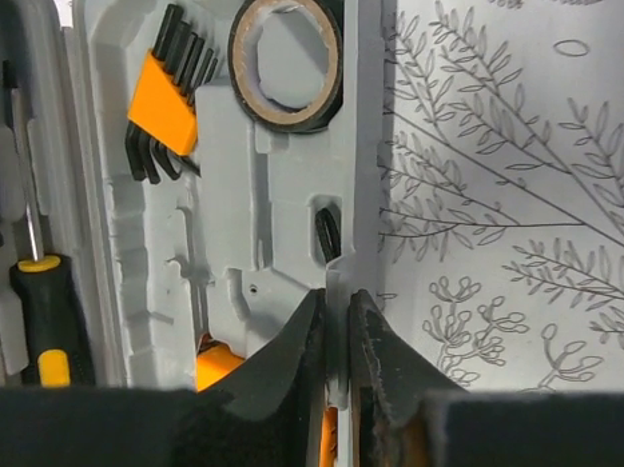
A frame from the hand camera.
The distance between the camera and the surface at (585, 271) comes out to 13.4 centimeters.
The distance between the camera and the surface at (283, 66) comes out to 15.4 centimeters.
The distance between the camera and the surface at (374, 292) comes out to 17.2 centimeters.
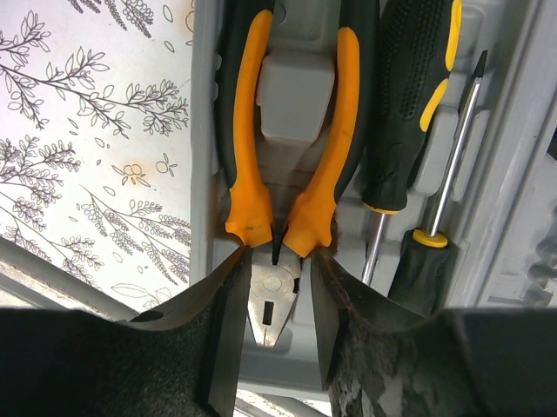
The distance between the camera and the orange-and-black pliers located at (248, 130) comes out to 13.3 centimeters.
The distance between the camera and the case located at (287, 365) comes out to 19.6 centimeters.
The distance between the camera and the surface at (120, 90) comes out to 14.9 centimeters.
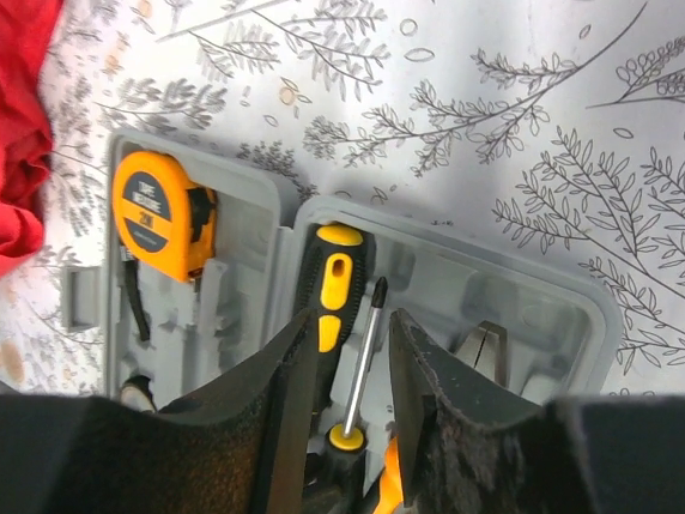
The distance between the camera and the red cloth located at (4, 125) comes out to 29.6 centimeters.
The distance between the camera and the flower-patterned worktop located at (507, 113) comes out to 15.9 centimeters.
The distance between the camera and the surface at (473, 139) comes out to 16.7 centimeters.
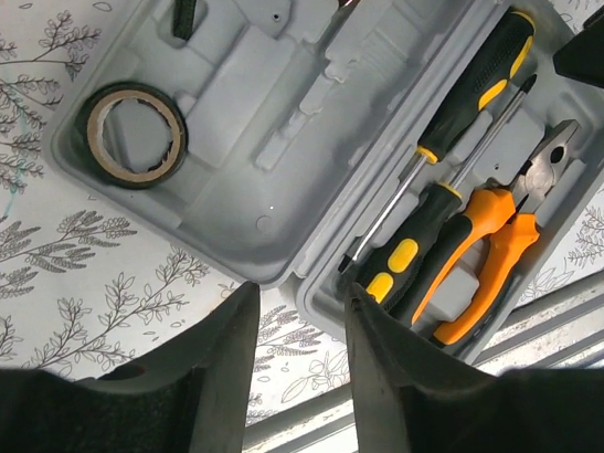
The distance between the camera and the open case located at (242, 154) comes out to 21.1 centimeters.
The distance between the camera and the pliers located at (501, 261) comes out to 24.1 centimeters.
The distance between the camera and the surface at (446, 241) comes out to 22.9 centimeters.
